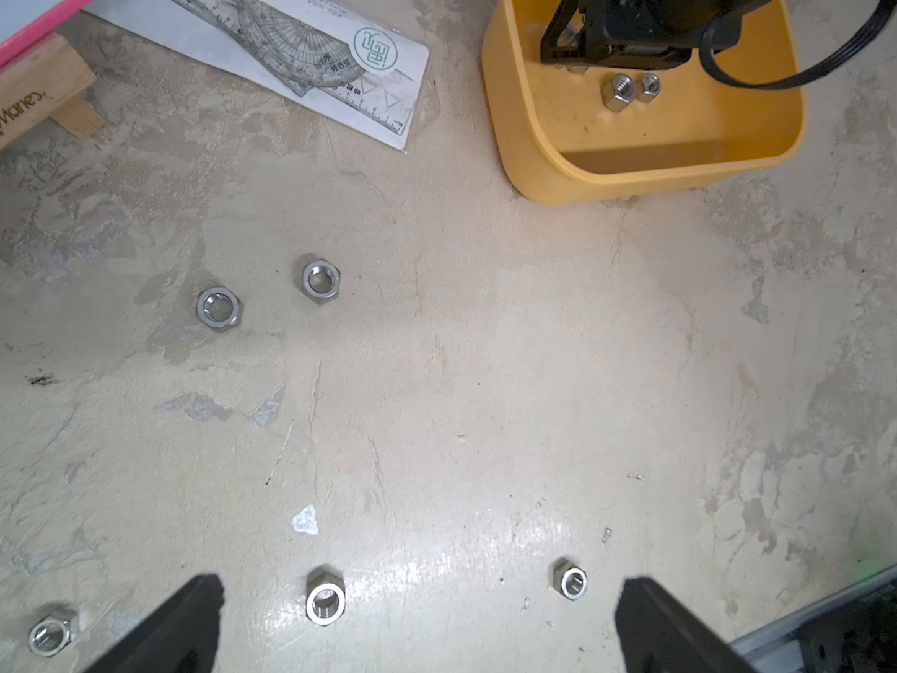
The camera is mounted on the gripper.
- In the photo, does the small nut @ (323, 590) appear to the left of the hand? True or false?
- true
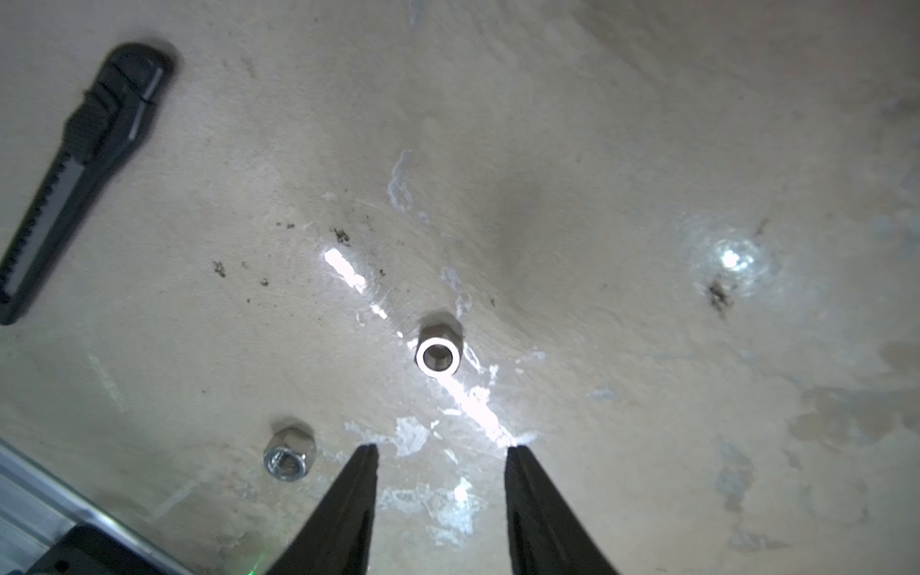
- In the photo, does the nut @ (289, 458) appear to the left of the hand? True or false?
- true
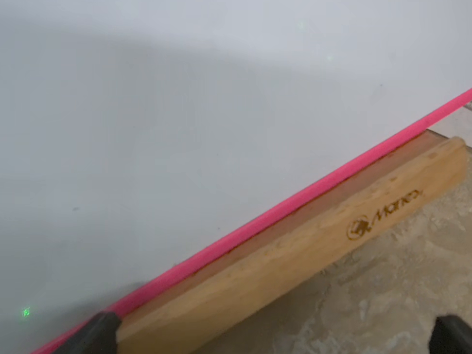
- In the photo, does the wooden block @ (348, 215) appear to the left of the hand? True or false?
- false
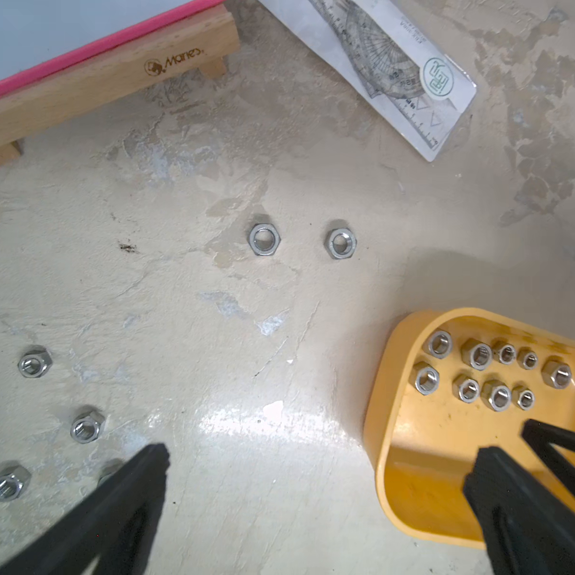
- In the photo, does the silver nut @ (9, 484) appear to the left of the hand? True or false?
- true
